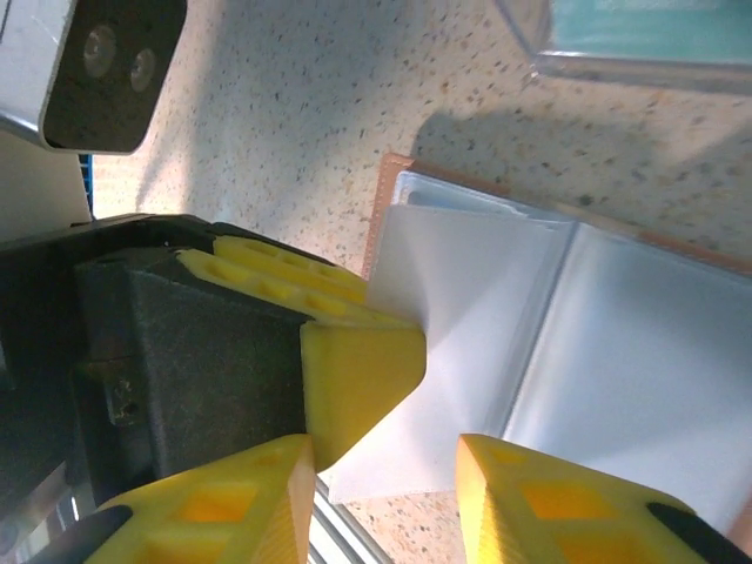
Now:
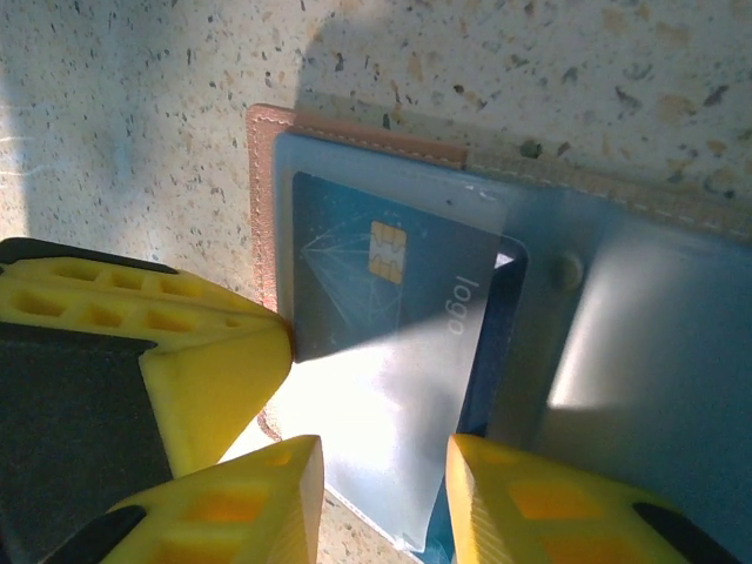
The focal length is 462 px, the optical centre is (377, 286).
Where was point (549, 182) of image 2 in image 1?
[595, 218]
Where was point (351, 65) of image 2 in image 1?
[479, 147]
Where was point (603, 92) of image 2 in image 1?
[626, 171]
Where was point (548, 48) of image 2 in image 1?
[597, 147]
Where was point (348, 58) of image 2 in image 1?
[477, 143]
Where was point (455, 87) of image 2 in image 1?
[543, 164]
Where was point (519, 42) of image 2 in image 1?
[582, 143]
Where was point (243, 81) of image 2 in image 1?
[401, 151]
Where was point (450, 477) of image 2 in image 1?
moved
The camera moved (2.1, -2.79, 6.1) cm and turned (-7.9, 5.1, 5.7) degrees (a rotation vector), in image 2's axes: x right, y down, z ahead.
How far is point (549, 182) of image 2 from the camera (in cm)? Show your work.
Match in image 1: (595, 218)
Lens distortion: small
Without the rotation = (595, 218) rotated by (7.9, -5.1, -5.7) degrees = (542, 135)
Parallax in y = 135 - 182 = -47 px
Pixels from centre = 135 - 286 = -151 px
Depth = (focal length * move down - pixels from centre * move ahead) / parallax = (462 * (-2.79) - (-151) * 6.1) / (-47) = (-1288.98 - (-921.1)) / (-47) = -367.88 / (-47) = 7.8 cm
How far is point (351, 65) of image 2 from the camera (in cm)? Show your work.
Match in image 1: (479, 147)
Lens distortion: small
Without the rotation = (479, 147) rotated by (7.9, -5.1, -5.7) degrees = (423, 69)
Parallax in x = 423 - 351 = 72 px
Pixels from centre = 423 - 377 = 46 px
Depth = (focal length * move right - pixels from centre * move ahead) / parallax = (462 * 2.1 - 46 * 6.1) / 72 = (970.2 - 280.6) / 72 = 689.6 / 72 = 9.6 cm
